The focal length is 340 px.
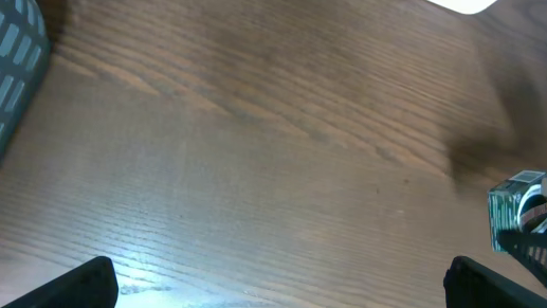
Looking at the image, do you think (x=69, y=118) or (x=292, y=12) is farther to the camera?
(x=292, y=12)

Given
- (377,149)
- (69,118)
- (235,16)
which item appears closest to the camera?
(69,118)

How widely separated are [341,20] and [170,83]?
0.659 feet

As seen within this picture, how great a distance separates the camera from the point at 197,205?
0.348 meters

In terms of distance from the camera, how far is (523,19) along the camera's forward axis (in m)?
0.442

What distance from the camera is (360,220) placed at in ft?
1.261

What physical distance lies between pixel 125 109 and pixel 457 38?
15.51 inches

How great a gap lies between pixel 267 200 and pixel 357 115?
13.9cm

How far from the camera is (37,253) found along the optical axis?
0.317 metres

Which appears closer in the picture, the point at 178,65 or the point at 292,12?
the point at 178,65

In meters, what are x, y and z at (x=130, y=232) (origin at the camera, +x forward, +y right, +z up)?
(0.334, -0.139, -0.076)

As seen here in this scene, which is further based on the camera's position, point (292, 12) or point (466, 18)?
point (466, 18)

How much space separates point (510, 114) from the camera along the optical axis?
43.2 cm

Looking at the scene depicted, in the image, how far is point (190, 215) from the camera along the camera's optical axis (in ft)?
1.137

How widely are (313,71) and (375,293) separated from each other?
259 mm

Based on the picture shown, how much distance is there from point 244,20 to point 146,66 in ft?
0.368

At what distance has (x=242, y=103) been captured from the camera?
36.1 centimetres

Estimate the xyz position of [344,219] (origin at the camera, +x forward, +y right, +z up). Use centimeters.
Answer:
(38.0, 7.9, -7.3)

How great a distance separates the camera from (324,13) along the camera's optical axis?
0.384 metres

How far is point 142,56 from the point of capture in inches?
13.46

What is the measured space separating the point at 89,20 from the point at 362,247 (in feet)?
1.203

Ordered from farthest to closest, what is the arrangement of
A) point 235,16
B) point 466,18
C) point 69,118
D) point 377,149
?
point 466,18, point 377,149, point 235,16, point 69,118

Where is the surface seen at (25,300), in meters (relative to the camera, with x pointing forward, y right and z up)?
(0.071, -0.052, -0.030)
